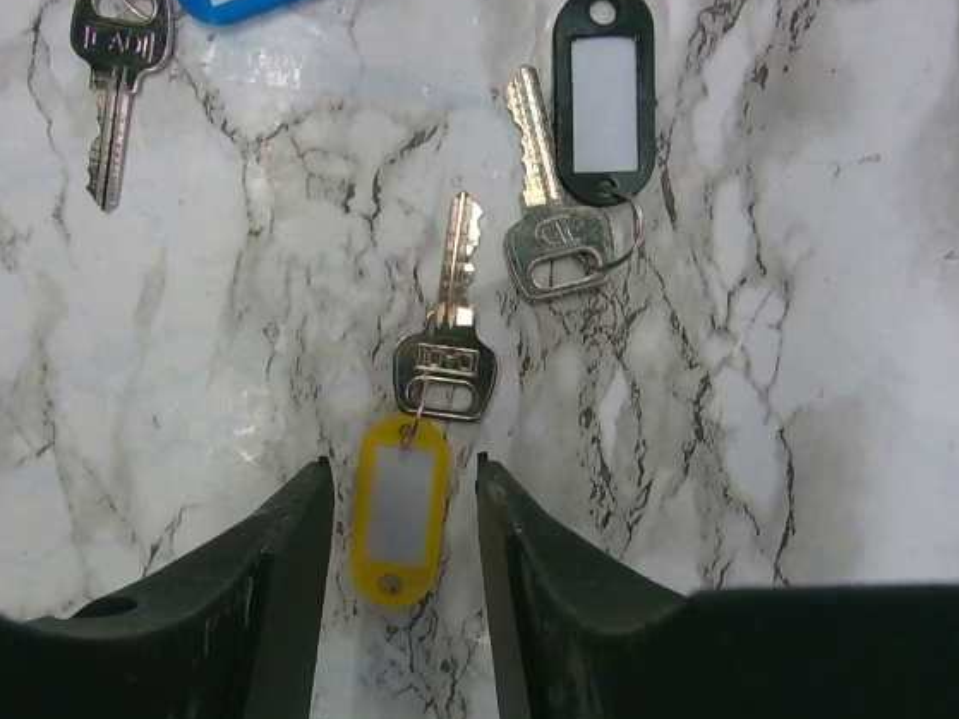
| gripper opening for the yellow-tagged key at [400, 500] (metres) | 0.022 |
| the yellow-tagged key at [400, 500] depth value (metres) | 0.167 |
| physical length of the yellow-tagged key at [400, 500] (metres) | 0.048 |
